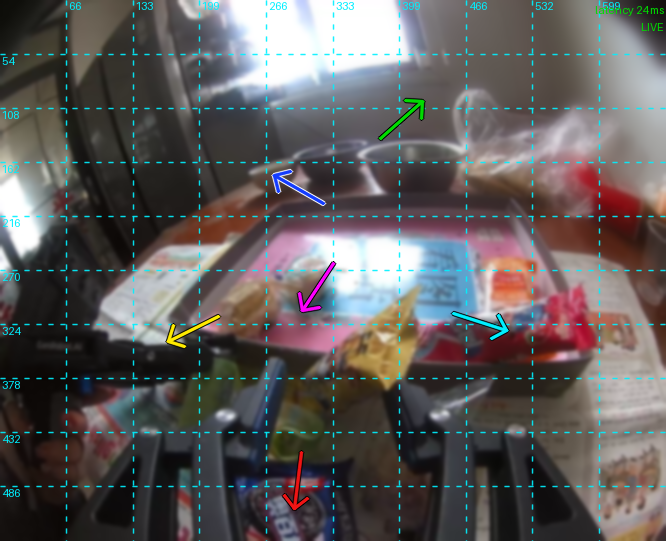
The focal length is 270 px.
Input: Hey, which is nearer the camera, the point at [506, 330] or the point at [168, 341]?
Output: the point at [506, 330]
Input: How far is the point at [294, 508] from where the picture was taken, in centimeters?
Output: 8.1 cm
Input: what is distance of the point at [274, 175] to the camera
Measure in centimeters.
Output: 52.8 cm
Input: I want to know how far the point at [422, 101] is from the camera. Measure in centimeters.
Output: 104.3 cm
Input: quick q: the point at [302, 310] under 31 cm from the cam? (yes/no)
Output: yes
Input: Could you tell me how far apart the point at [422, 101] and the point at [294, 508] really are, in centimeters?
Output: 140.4 cm
